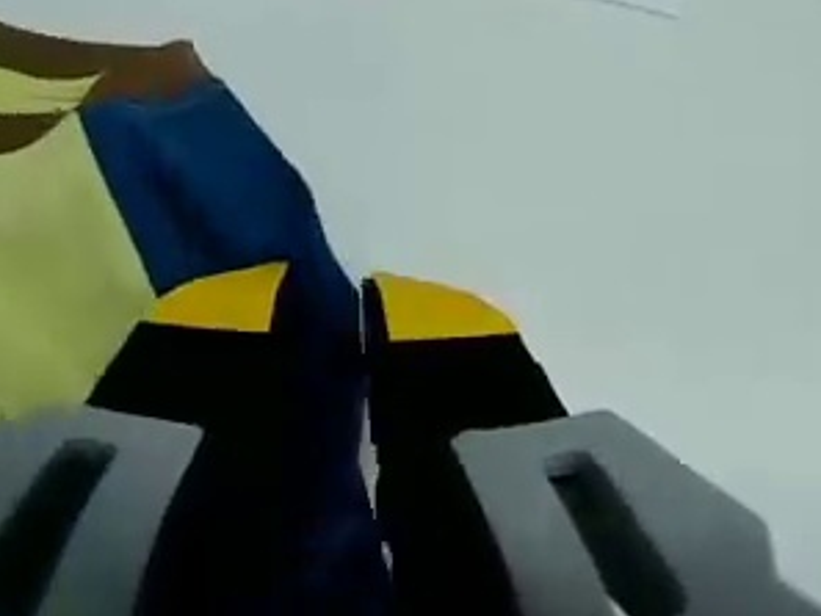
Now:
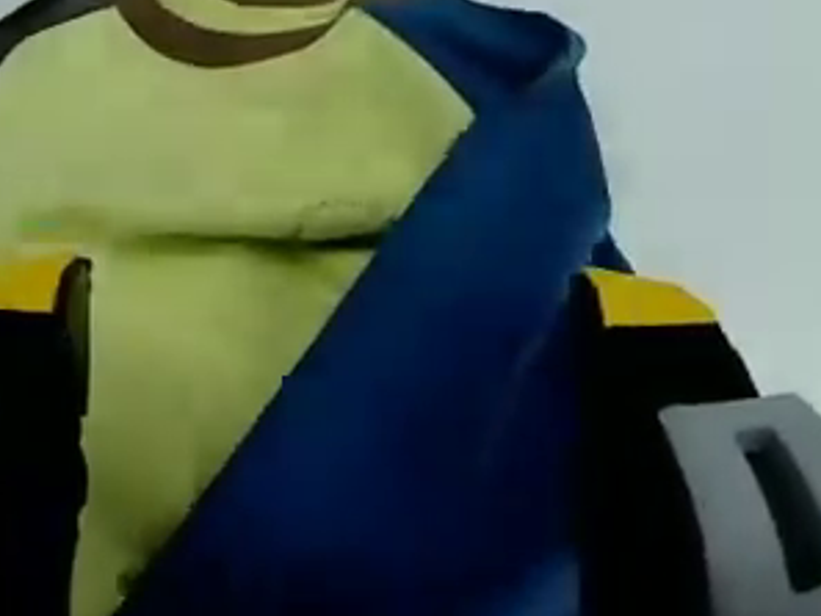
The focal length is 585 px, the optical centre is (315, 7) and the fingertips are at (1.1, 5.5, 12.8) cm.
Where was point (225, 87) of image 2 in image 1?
out of view
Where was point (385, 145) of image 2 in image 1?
[54, 324]
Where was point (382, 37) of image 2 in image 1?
[85, 158]
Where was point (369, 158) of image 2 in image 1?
[32, 341]
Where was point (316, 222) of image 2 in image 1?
out of view
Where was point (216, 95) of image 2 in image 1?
out of view
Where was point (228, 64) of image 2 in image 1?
out of view
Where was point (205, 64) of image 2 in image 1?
out of view
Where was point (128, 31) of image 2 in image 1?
out of view
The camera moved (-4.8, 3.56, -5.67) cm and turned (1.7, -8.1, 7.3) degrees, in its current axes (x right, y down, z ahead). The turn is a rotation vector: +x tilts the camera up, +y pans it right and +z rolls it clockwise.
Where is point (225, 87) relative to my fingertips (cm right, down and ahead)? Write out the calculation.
Same point in image 1: out of view, so can't triangulate
Depth ≈ 21.5 cm
Right of the camera = (x - centre x) · depth / focal length = (225 - 315) · 21.5 / 585 = -3.3 cm
Down from the camera = (y - centre y) · depth / focal length = (87 - 7) · 21.5 / 585 = 2.9 cm
From the fingertips = (right, down, depth) - fingertips = (-3.3, 2.9, 21.5) - (1.1, 5.5, 12.8) = (-4.4, -2.6, 8.7) cm
Between the fingers? no
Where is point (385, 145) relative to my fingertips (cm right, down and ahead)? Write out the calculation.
Same point in image 1: (54, 324)
Lens distortion: too large to triangulate
Depth ≈ 17.4 cm
Right of the camera = (x - centre x) · depth / focal length = (385 - 315) · 17.4 / 585 = 2.1 cm
Down from the camera = (y - centre y) · depth / focal length = (145 - 7) · 17.4 / 585 = 4.1 cm
From the fingertips = (right, down, depth) - fingertips = (2.1, 4.1, 17.4) - (1.1, 5.5, 12.8) = (1.0, -1.4, 4.6) cm
Between the fingers? no
